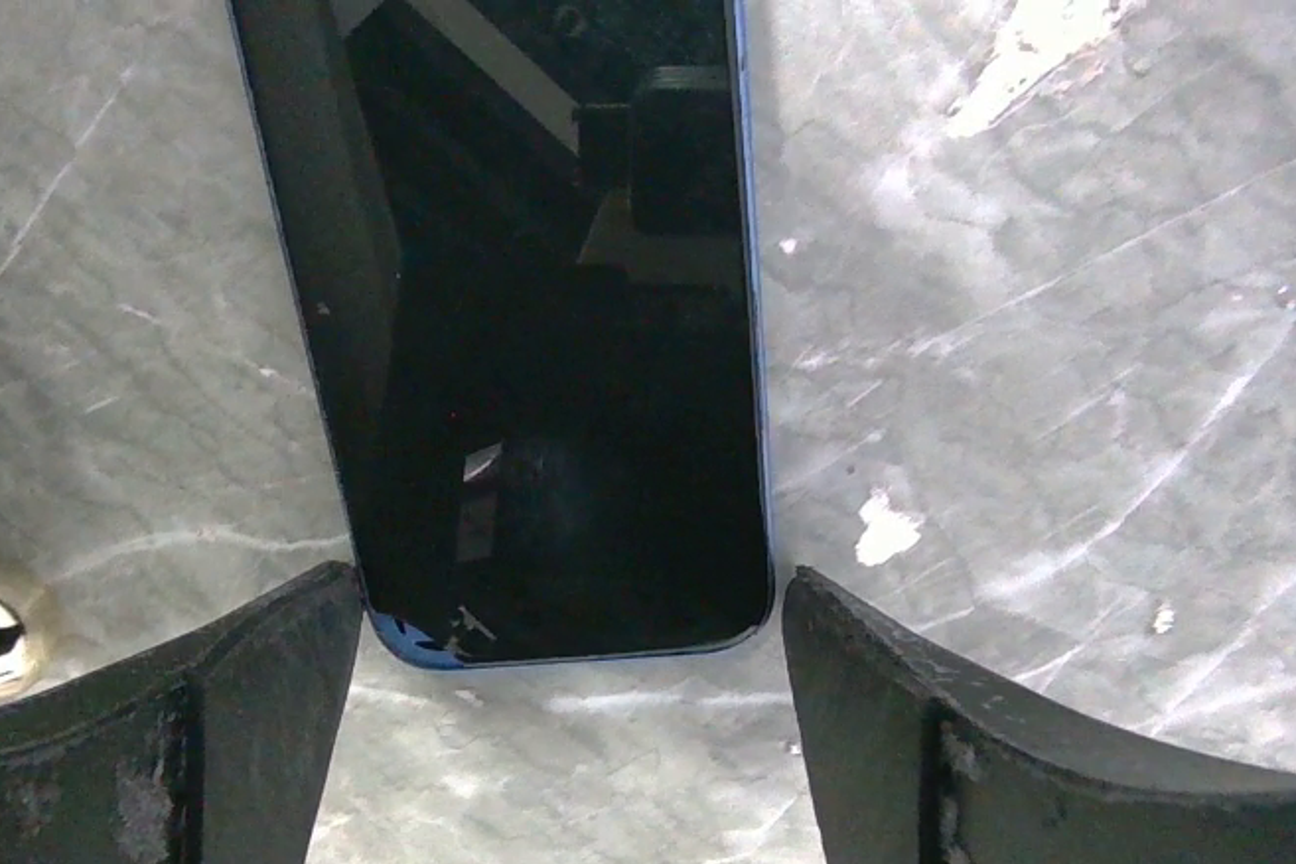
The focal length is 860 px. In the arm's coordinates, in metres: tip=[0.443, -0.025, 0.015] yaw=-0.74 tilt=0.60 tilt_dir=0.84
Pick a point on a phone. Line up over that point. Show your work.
Phone: at (504, 137)
Going straight down, the gripper lands at: (568, 578)
Gap right in the image ~ -0.009 m
Gap up in the image ~ 0.073 m
Image right, in the arm's axes = (cos(yaw), sin(yaw)) = (cos(-0.74), sin(-0.74)) = (0.738, -0.674)
Image up, in the arm's axes = (-sin(yaw), cos(yaw)) = (0.674, 0.738)
Move = gap right * image right + gap up * image up = -0.009 * (0.738, -0.674) + 0.073 * (0.674, 0.738) = (0.043, 0.060) m
Goal = tip + move = (0.443, -0.025) + (0.043, 0.060) = (0.486, 0.035) m
Distance to move = sqrt(0.043**2 + 0.060**2) = 0.074 m
Lined up before the move (within 0.02 m)? 0.074 >= 0.02, so no
